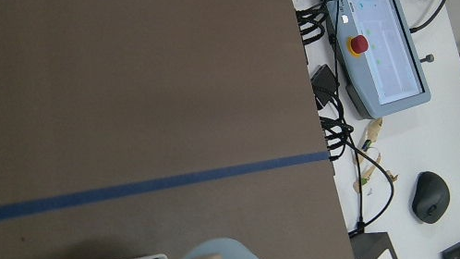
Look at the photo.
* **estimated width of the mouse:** 6.9 cm
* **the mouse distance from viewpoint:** 78.2 cm
